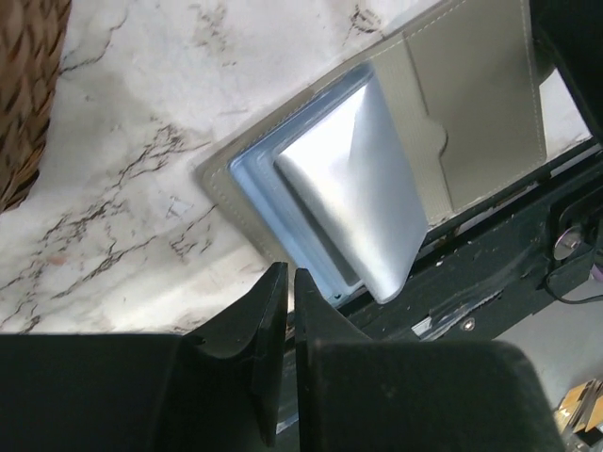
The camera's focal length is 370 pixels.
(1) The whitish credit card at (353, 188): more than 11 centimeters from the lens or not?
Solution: yes
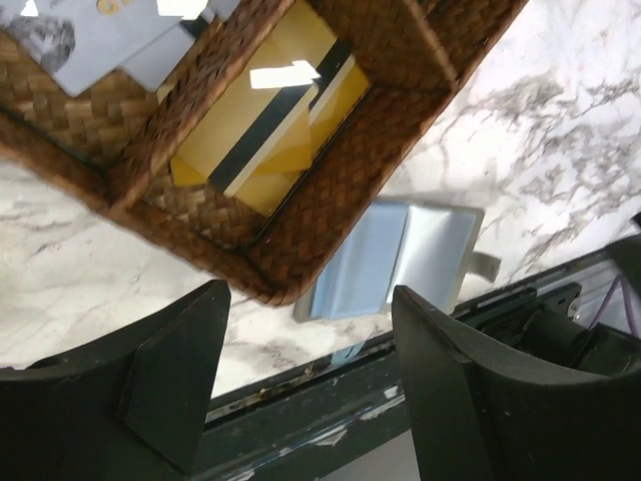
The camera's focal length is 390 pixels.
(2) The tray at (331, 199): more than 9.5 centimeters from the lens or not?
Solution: yes
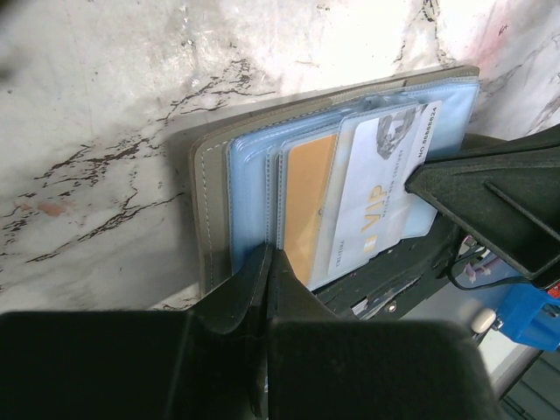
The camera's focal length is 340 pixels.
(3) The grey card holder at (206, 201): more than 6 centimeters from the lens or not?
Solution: yes
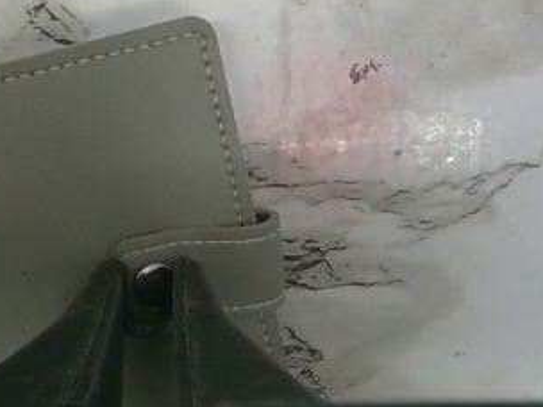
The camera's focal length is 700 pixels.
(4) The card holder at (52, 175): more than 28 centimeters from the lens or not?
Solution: no
